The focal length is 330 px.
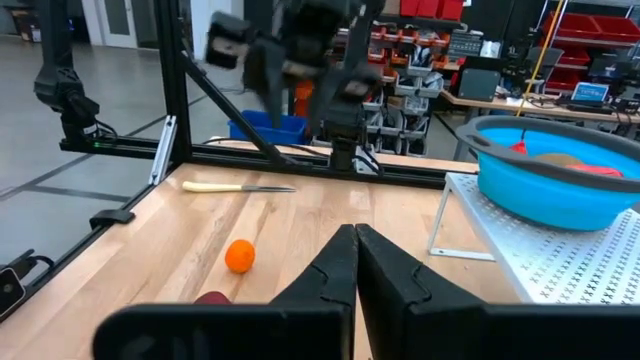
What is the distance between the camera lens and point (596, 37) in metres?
4.06

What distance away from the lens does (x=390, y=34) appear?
2096mm

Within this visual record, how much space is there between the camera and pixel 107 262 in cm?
43.1

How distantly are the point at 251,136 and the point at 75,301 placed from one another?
41.8 cm

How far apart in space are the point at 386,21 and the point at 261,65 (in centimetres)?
204.3

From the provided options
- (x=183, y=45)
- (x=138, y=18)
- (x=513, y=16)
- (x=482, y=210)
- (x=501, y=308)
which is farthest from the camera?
(x=138, y=18)

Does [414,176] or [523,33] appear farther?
[523,33]

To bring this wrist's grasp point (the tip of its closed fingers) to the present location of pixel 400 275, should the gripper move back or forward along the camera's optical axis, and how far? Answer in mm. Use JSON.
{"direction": "back", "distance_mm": 41}

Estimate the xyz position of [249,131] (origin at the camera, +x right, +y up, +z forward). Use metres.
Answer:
(-0.153, 0.106, 0.684)

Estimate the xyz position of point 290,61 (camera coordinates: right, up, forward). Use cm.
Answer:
(-3.1, 12.0, 32.3)

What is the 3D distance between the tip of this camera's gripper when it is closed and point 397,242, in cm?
44.2

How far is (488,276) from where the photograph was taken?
1.548 ft

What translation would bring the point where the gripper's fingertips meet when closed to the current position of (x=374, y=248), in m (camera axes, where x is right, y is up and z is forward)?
(0.003, 0.001, -0.025)

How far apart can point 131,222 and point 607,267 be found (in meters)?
0.61

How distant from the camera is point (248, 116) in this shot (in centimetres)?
261.9

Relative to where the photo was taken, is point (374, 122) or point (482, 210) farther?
point (374, 122)

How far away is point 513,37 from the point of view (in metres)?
4.29

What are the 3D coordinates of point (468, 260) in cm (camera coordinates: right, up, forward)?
(23.0, -12.4, 50.1)

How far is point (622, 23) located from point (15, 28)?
8.40 metres

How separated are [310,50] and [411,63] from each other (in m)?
2.00

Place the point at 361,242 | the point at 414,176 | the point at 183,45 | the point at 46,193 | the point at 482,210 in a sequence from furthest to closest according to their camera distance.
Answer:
the point at 46,193 → the point at 414,176 → the point at 183,45 → the point at 482,210 → the point at 361,242

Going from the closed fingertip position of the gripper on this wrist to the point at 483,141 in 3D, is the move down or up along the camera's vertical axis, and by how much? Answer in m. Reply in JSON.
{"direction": "up", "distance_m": 0.059}

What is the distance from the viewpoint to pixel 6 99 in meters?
3.60

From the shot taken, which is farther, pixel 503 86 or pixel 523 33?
pixel 523 33

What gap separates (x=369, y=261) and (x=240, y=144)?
2.568ft

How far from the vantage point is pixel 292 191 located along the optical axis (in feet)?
2.14

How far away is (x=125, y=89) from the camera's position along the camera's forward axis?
4331 millimetres
